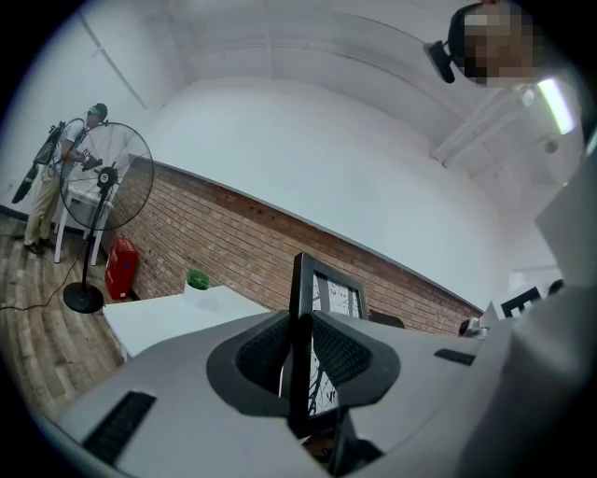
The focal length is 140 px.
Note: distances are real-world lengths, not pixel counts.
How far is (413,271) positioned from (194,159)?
2.037 metres

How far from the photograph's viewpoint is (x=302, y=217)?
0.918 meters

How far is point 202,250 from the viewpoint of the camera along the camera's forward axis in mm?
985

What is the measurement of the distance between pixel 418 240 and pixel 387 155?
734 mm

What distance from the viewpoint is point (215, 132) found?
3.373 feet

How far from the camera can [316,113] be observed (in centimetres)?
105.2

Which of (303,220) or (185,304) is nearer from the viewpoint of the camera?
(185,304)

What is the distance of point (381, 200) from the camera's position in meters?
0.926

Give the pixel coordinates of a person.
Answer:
(56,168)

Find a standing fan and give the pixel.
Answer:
[104, 177]

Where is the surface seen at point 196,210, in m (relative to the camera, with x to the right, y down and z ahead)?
(-0.899, -0.264, 1.038)

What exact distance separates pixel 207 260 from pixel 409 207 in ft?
5.293

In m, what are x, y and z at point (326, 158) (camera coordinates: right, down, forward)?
(0.190, -0.632, 0.976)

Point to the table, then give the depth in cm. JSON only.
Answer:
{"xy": [177, 313], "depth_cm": 41.2}

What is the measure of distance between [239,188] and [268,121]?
2.393ft

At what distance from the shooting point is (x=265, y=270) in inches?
38.65

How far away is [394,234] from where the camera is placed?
90.2 centimetres

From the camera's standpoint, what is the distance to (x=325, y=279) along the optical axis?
137 millimetres

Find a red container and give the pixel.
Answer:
[119,268]

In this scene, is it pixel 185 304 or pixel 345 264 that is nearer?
pixel 185 304
